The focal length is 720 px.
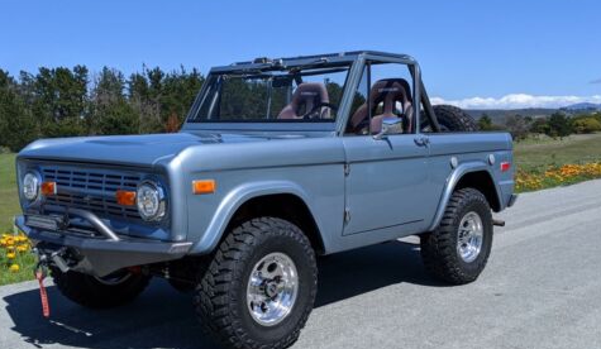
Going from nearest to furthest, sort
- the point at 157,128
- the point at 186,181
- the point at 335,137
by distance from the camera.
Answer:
the point at 186,181 → the point at 335,137 → the point at 157,128

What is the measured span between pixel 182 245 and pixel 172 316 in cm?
161

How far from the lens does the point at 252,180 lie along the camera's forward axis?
4.51 metres

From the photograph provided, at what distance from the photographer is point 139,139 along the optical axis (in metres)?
5.12

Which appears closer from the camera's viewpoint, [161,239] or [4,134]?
[161,239]

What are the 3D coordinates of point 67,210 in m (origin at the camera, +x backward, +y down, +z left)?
(-4.64, 0.24, 1.52)

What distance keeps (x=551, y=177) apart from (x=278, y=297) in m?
14.6

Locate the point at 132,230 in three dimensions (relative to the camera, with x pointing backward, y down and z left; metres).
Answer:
(-4.36, 0.34, 1.03)

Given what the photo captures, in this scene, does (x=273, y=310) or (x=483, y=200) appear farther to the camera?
(x=483, y=200)

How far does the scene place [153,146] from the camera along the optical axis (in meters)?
4.62

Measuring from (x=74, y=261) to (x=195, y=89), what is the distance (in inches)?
2847

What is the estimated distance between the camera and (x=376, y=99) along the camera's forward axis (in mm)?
6120

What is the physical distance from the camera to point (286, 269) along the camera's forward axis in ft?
15.8

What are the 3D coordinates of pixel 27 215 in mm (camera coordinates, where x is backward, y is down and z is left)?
(-5093, 295, 1963)

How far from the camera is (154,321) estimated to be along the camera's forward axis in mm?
5409

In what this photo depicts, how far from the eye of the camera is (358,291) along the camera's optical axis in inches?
252

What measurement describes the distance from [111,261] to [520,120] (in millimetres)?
48191

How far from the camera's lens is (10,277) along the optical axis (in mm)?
6770

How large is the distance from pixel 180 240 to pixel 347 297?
7.85ft

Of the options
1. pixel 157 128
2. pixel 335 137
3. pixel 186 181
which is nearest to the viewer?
pixel 186 181

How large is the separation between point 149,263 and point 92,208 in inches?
20.8

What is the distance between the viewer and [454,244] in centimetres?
636

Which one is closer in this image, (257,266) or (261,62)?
(257,266)
